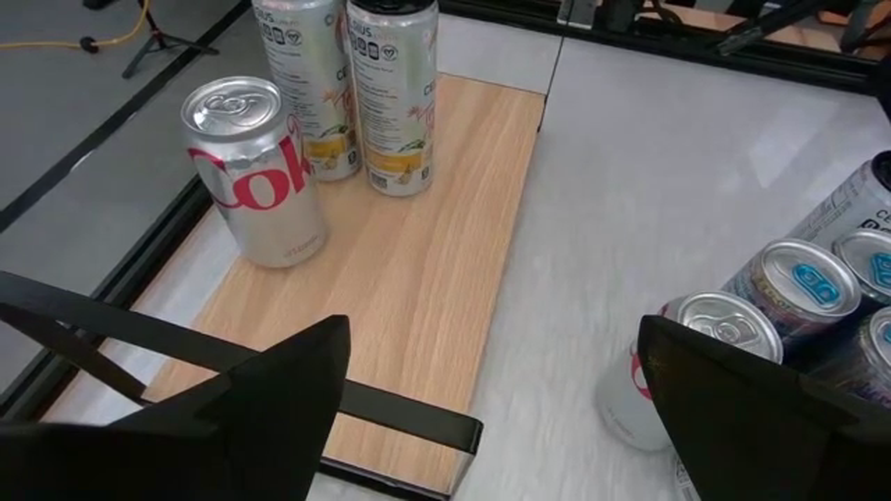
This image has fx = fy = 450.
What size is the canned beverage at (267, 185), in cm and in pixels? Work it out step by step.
Actual size ~ 12.6 cm
Edges: (213, 82), (305, 256)
Apparent size = sqrt((305 - 213)**2 + (256 - 82)**2) = 197 px
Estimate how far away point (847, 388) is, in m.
0.240
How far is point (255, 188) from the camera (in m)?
0.264
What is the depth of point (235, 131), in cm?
24.4
